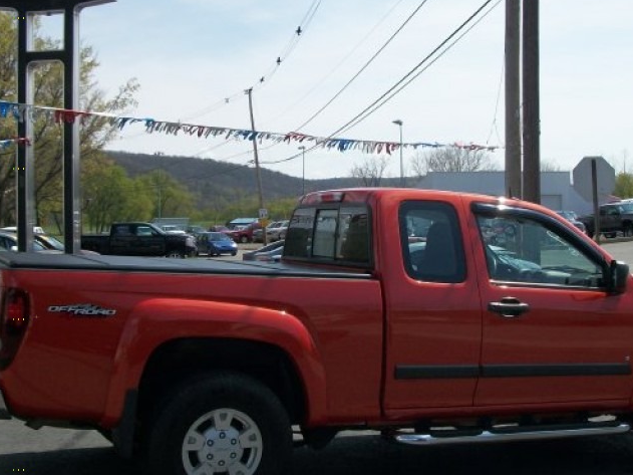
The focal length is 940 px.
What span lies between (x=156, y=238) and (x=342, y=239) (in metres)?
35.8

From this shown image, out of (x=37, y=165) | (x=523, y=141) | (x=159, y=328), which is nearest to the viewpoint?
(x=159, y=328)

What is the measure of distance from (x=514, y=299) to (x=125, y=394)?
8.20ft

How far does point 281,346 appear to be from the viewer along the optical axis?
17.9 ft

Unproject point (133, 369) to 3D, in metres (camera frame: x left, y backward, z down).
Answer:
(1.01, -5.23, 0.72)

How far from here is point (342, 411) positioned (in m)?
5.69

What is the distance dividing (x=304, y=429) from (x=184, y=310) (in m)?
1.13

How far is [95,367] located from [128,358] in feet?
0.61

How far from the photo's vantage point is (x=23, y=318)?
5.12 metres

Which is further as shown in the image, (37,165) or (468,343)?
(37,165)

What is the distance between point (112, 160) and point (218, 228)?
86.5 ft

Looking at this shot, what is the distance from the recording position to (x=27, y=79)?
1986cm

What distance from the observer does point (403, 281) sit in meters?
5.84

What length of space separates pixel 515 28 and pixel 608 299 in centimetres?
1149

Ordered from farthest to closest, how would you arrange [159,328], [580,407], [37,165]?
[37,165]
[580,407]
[159,328]

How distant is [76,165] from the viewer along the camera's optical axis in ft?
66.5

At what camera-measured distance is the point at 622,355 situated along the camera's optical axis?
6.37 meters

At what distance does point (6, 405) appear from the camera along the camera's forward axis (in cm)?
516

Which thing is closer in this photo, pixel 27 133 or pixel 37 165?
pixel 27 133

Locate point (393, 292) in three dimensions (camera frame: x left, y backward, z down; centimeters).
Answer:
(-47, -577, 34)

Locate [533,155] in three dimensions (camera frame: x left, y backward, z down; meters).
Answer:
(-3.74, -16.14, -1.42)

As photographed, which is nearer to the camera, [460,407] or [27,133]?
[460,407]

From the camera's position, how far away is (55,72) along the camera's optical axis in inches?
1442
